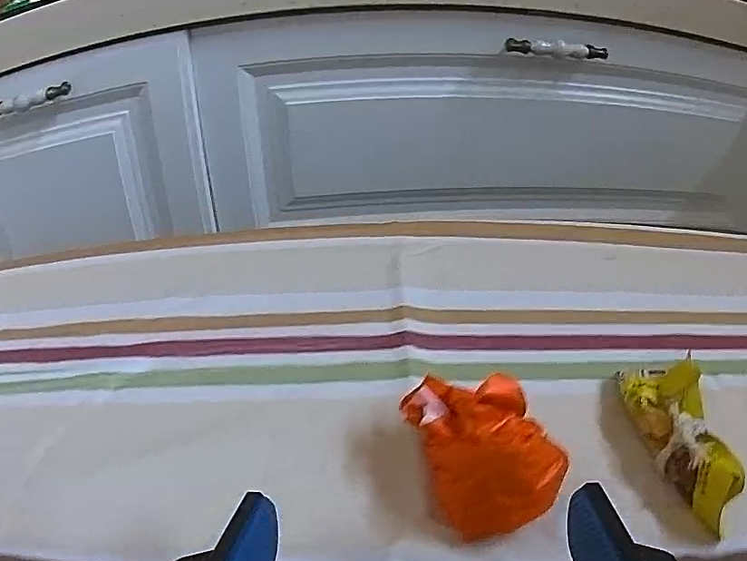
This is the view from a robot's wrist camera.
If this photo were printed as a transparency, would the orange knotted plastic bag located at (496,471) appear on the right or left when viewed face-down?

Left

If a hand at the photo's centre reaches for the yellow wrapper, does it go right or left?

Right

